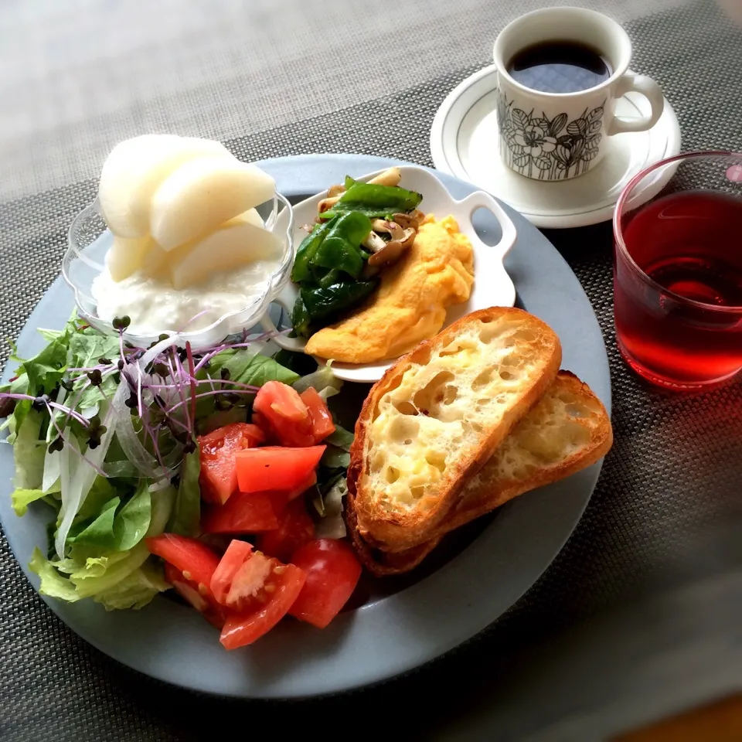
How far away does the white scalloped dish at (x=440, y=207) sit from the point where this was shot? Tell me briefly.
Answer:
I'd estimate 0.546m.
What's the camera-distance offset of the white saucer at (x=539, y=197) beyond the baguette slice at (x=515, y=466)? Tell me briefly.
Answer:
It's 0.092m deeper.
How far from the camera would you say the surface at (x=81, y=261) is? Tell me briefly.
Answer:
That's 0.538m.
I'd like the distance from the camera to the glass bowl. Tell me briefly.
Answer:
It's roughly 0.545m from the lens.
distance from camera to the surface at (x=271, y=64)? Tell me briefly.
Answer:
Close to 0.673m.
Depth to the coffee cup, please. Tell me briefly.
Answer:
Roughly 0.534m from the viewpoint.
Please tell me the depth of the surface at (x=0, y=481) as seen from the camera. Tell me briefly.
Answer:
The surface at (x=0, y=481) sits about 0.495m away.
